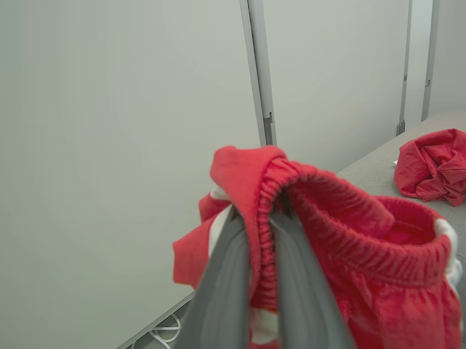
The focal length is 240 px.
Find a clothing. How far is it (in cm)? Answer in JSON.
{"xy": [452, 164], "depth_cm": 40.0}
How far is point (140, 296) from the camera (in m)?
0.571
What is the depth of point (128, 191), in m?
0.508
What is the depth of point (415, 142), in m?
0.458
